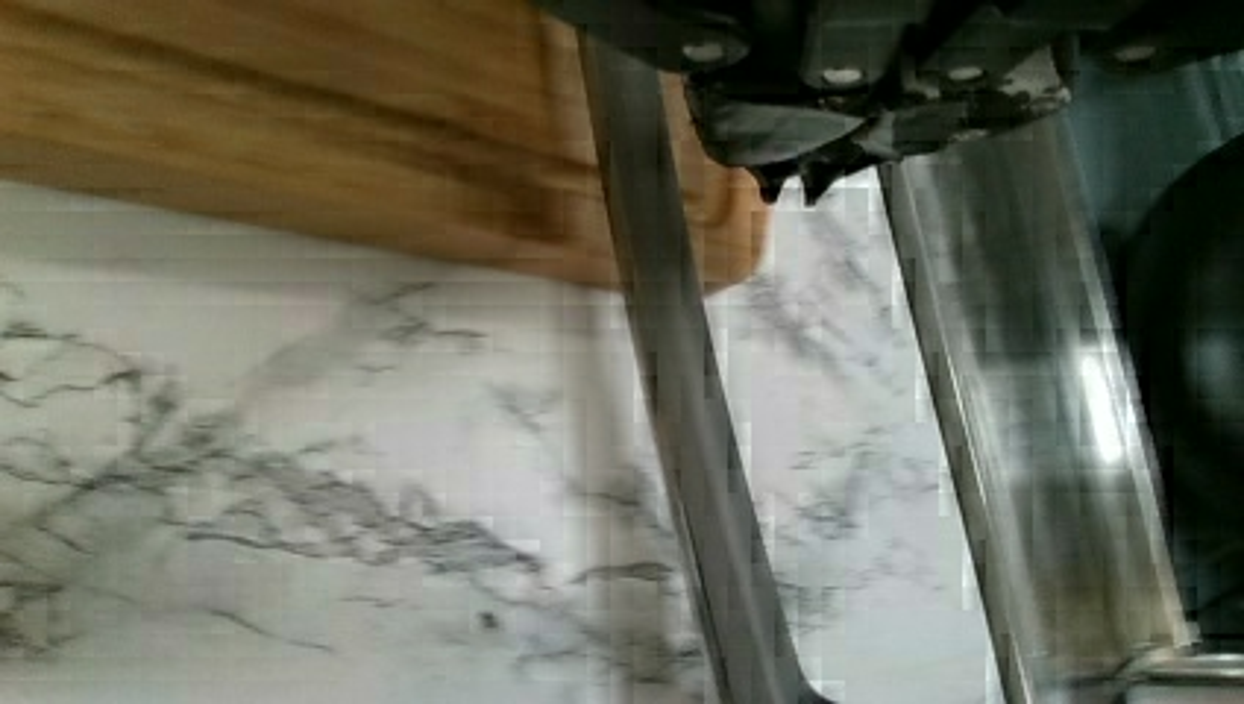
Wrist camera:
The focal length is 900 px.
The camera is 7.4 inches above the work surface.
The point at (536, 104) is 0.8 inches above the work surface.
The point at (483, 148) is 0.8 inches above the work surface.
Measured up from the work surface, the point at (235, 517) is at 0.0 inches.
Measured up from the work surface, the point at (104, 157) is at 0.7 inches.
